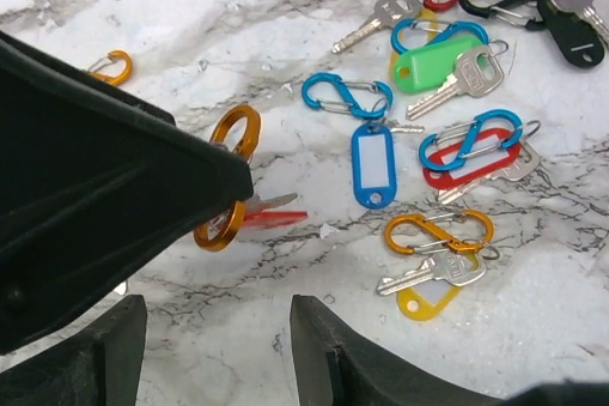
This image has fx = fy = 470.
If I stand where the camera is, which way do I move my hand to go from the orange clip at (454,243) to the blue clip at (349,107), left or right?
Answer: left
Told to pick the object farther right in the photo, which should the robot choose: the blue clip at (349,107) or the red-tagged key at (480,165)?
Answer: the red-tagged key
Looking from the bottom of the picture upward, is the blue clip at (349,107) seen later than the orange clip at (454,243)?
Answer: yes
